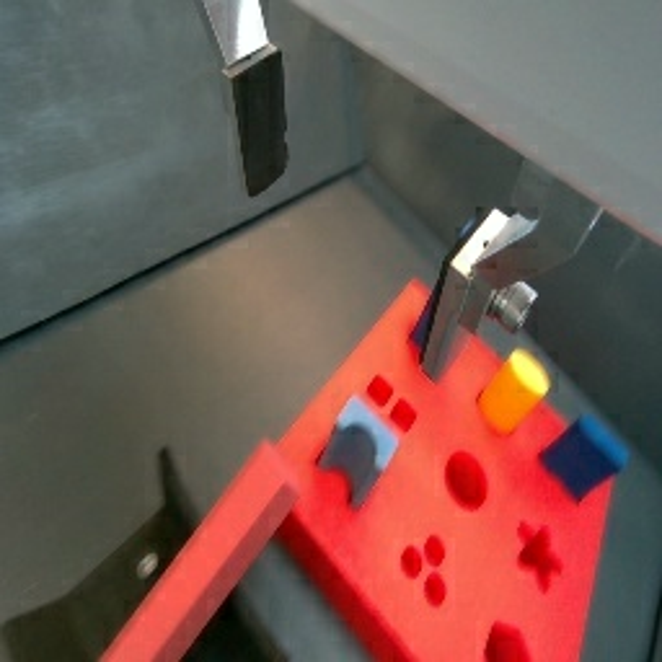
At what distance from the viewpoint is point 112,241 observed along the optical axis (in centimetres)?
37.8

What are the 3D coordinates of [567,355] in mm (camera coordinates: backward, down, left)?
(-480, 22, -292)

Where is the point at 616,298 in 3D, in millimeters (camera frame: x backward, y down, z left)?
(-437, -26, -321)

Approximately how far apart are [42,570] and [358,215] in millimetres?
426

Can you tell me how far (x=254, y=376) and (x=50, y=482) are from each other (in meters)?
0.169

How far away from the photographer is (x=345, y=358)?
0.417 meters

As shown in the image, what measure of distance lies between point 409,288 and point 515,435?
0.474ft

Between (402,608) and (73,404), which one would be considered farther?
(73,404)

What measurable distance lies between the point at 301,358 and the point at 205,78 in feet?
0.825

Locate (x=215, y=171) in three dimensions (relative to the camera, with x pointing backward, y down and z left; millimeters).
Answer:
(-444, -132, 119)

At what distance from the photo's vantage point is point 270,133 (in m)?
0.155

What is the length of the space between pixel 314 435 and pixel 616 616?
30.1cm

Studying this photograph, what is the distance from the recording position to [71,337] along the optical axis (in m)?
0.351

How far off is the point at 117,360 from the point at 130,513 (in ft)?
0.347

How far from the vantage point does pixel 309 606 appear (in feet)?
0.975

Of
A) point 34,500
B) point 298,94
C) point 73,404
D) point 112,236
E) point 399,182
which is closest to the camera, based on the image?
point 34,500

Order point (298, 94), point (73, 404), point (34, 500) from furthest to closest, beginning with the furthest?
point (298, 94)
point (73, 404)
point (34, 500)

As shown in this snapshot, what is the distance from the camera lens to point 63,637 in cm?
24.2

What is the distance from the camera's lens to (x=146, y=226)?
1.304 feet

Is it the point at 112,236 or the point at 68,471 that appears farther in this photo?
the point at 112,236

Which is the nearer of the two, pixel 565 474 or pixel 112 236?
pixel 565 474

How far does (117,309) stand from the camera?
1.236 feet

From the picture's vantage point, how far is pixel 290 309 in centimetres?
43.0
